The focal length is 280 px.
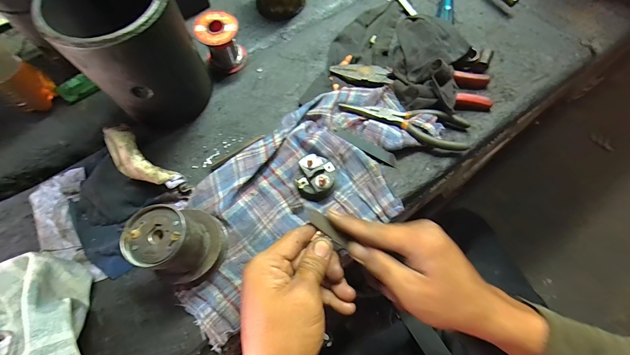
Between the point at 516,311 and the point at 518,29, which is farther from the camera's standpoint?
the point at 518,29

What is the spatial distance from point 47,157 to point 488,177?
129.0 cm

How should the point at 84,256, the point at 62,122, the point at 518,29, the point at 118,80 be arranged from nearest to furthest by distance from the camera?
the point at 118,80 → the point at 84,256 → the point at 62,122 → the point at 518,29

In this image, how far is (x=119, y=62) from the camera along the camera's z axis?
0.25 metres

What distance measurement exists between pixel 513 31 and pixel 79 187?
1.953 ft

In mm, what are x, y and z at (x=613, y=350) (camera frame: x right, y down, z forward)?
(244, 141, 229)

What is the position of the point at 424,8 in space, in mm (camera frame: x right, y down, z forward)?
(167, -256, 425)

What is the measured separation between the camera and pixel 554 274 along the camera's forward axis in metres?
1.05

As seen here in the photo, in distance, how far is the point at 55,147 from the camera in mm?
345

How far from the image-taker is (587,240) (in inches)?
46.34

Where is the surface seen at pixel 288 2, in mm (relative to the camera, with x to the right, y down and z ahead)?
(-38, -250, 400)

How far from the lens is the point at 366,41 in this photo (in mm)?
395

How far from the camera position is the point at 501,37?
1.309 ft

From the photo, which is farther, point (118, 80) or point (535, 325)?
point (118, 80)

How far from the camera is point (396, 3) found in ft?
1.42

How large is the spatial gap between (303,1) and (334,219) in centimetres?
34.7

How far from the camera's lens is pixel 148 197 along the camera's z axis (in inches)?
12.19

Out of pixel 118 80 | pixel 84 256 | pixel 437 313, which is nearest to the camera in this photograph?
pixel 437 313

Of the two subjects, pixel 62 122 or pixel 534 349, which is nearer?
pixel 534 349

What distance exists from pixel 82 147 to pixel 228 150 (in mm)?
181

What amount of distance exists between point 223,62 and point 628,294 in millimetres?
1695

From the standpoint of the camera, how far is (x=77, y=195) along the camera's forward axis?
11.90 inches

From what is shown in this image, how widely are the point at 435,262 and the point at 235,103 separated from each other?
29.2 cm
